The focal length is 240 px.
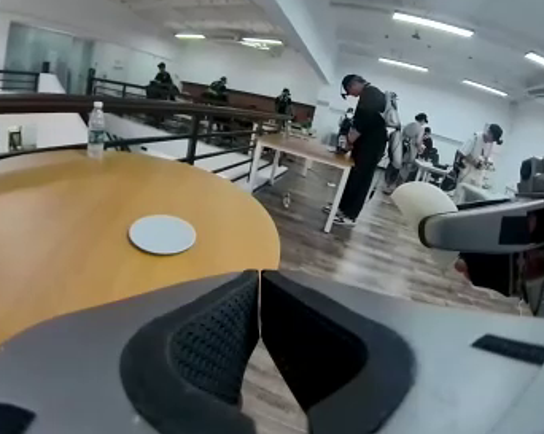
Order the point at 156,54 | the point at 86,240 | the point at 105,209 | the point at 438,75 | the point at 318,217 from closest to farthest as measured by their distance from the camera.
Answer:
the point at 86,240 < the point at 105,209 < the point at 318,217 < the point at 438,75 < the point at 156,54

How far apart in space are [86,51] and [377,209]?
747.6cm

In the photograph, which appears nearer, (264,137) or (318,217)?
(264,137)

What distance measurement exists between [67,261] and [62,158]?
2.058 feet

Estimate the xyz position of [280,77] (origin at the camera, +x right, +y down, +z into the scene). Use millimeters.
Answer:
(259, -3514, 5362)

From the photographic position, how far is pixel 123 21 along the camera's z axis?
4.41 meters

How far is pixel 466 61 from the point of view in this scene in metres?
4.34

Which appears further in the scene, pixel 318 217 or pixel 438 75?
pixel 438 75

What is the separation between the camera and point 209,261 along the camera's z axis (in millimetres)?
535

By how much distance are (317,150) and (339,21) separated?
4205 millimetres

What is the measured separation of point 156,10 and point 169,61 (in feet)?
5.21

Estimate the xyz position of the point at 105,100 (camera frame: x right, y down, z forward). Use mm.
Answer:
(-793, -510, 889)

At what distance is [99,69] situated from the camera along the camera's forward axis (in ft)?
15.26

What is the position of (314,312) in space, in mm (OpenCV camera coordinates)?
(14, 33, 82)

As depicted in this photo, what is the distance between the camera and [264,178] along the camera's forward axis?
3296 mm

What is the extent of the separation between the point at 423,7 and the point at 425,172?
129.72 inches

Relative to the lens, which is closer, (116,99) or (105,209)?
(105,209)

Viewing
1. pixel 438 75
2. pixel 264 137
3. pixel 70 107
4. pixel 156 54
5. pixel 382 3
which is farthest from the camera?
pixel 156 54

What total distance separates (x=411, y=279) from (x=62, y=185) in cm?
241.7

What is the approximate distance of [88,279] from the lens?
1.258ft

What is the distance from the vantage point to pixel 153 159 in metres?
0.99

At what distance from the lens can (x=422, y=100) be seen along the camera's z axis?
5.09 m

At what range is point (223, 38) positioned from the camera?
511.6cm
